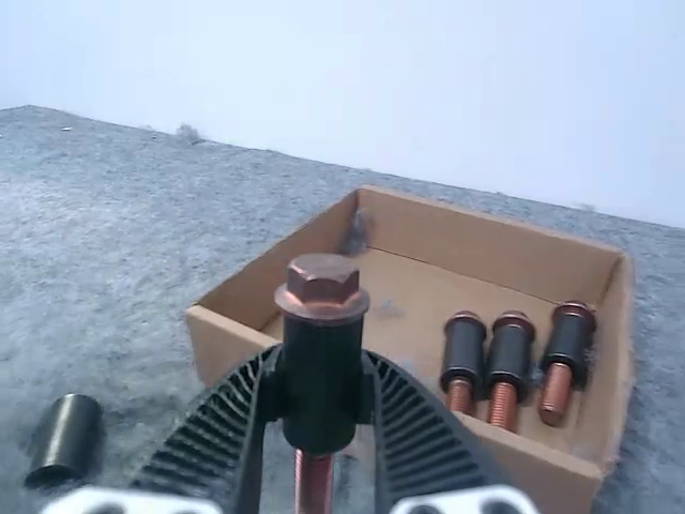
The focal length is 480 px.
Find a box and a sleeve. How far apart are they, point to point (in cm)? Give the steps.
Box: at (482, 252), depth ≈ 27.4 cm
Sleeve: at (64, 439), depth ≈ 17.4 cm
Difference in the image plane ≈ 19.0 cm
Depth difference = 27.4 - 17.4 = 10.0 cm
Distance = √(difference in the image plane² + depth difference²) = √(19.0² + 10.0²) = 21.5 cm
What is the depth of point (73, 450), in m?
0.17
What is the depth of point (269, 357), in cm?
11.7
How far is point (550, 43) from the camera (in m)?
0.34
